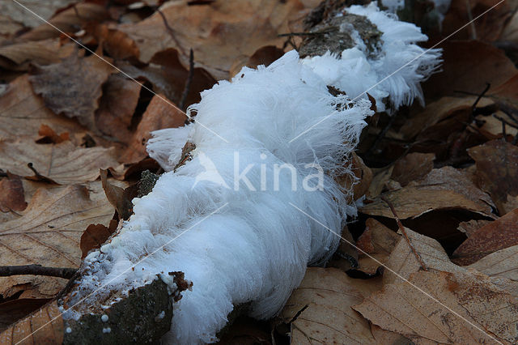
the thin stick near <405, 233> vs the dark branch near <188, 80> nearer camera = thin stick
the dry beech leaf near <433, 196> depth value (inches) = 13.6
